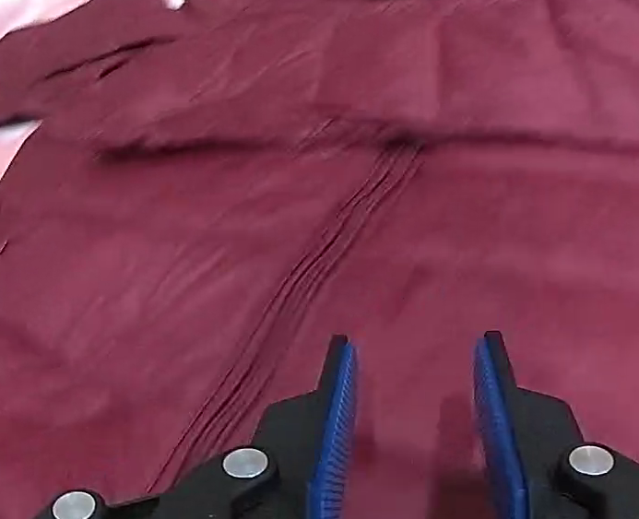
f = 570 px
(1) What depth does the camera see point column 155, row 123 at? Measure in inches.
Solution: 11.5 inches
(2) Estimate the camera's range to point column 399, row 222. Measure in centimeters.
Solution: 19.3 centimeters
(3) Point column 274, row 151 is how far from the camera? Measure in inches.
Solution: 9.7 inches
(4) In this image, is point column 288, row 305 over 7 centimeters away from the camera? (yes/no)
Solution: yes
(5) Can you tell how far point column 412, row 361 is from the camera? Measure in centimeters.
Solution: 14.6 centimeters
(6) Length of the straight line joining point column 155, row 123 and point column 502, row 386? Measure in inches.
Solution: 9.8 inches
